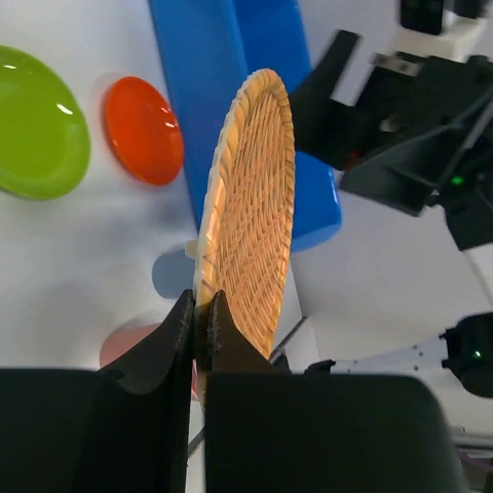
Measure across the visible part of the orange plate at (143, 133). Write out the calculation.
Real span ≈ 14.6 cm
Edges: (118, 81), (168, 182)
Span in pixels = √((168 - 118)² + (182 - 81)²) = 113 px
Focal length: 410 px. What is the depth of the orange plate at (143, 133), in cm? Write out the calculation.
Depth = focal length · real span / span in pixels = 410 · 14.6 / 113 = 53.0 cm
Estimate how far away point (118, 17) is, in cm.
56.1
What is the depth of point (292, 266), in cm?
99.1
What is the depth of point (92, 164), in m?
0.479
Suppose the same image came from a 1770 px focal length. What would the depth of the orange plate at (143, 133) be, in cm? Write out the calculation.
Depth = focal length · real span / span in pixels = 1770 · 14.6 / 113 = 228.7 cm
